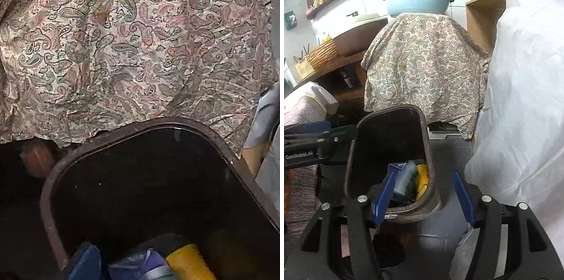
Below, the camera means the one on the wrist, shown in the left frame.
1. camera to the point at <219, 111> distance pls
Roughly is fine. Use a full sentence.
The point at <219, 111> sits 66 centimeters from the camera.
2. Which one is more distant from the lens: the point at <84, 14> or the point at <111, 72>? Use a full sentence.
Comparing the point at <84, 14> with the point at <111, 72>, the object at greater depth is the point at <111, 72>.
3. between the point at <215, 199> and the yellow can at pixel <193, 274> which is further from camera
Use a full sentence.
Between the point at <215, 199> and the yellow can at pixel <193, 274>, the one lying at greater depth is the yellow can at pixel <193, 274>.
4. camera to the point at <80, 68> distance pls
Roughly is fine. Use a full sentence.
From the lens, the point at <80, 68> is about 50 centimeters away.
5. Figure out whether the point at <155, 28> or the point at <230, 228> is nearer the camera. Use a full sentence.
Between the point at <230, 228> and the point at <155, 28>, the one more in the foreground is the point at <230, 228>.
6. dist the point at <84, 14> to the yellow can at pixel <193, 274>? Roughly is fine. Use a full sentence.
The direct distance between the point at <84, 14> and the yellow can at pixel <193, 274> works out to 46 centimeters.
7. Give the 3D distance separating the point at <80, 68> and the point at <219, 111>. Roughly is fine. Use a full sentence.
The point at <219, 111> lies at a distance from the point at <80, 68> of about 34 centimeters.
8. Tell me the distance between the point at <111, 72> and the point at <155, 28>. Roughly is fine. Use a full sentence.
The distance separating the point at <111, 72> and the point at <155, 28> is roughly 12 centimeters.
